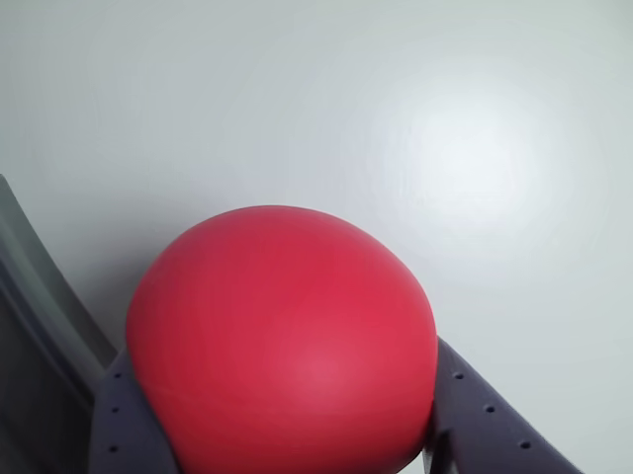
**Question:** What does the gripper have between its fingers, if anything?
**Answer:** It has a smooth, rounded red object that looks like a ball.

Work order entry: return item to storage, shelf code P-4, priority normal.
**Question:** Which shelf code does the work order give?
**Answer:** Shelf P-4

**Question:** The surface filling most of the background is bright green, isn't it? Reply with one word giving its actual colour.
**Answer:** White

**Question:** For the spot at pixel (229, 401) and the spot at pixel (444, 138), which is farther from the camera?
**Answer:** The spot at pixel (444, 138)

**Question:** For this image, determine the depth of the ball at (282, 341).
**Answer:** 81 millimeters

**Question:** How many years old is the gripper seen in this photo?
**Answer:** Can't tell from the photo.

